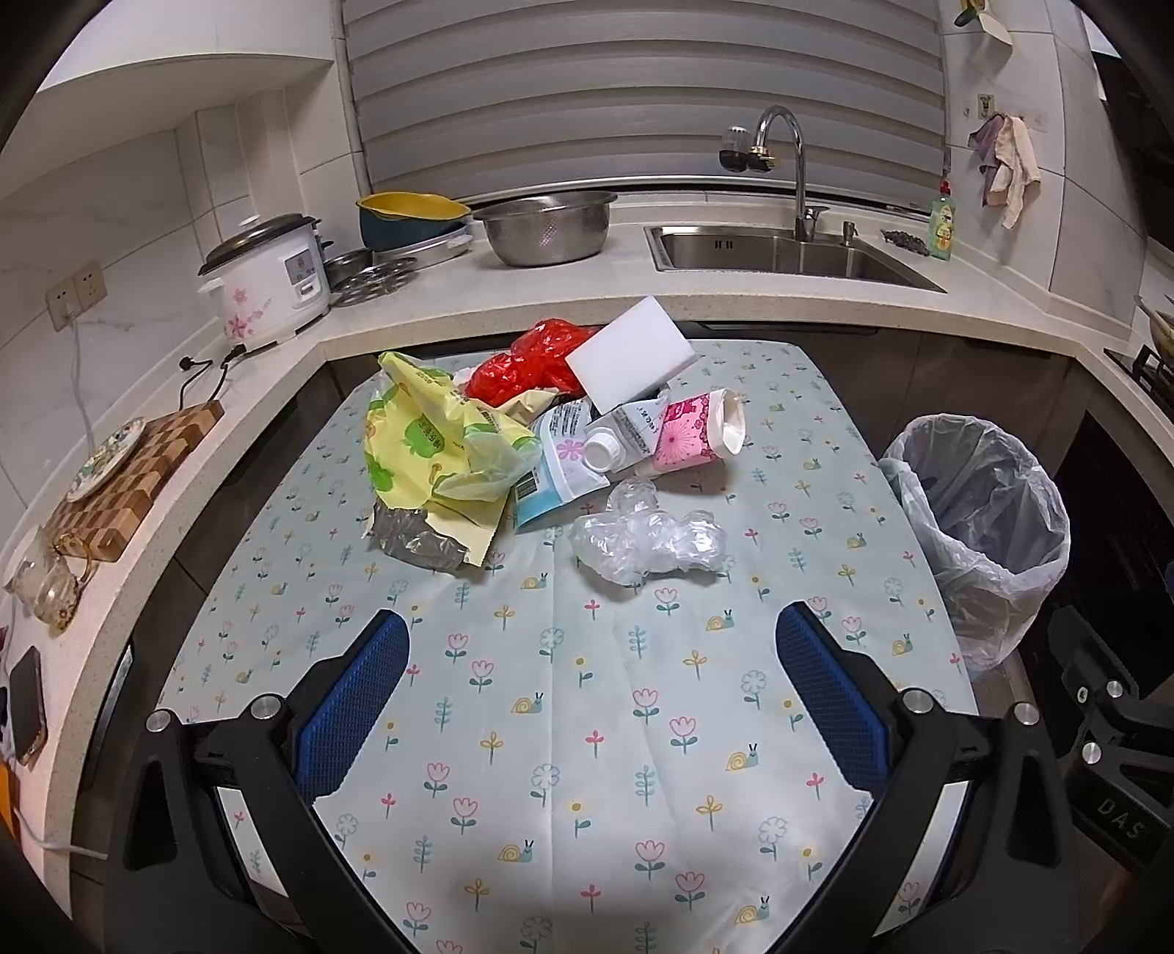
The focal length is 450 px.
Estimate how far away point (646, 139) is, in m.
0.885
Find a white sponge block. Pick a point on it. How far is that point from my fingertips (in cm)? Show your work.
Where the fingertips would meet: pixel (587, 594), depth ~ 13.1 cm
White sponge block: pixel (642, 349), depth ~ 37.8 cm
Forward = object depth - fingertip depth = 37.8 - 13.1 = 24.7 cm
Right of the fingertips ~ 4.7 cm
Down from the fingertips ~ -14.5 cm
Distance = sqrt(forward**2 + right**2 + down**2) = sqrt(24.7**2 + 4.7**2 + (-14.5)**2) = 29.0 cm
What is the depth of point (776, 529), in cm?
33.6
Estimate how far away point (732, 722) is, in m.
0.230
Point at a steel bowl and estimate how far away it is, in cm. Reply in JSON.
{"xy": [560, 227], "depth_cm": 69.0}
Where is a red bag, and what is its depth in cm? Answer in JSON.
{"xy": [536, 359], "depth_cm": 42.5}
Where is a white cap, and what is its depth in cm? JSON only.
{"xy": [601, 448], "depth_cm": 34.1}
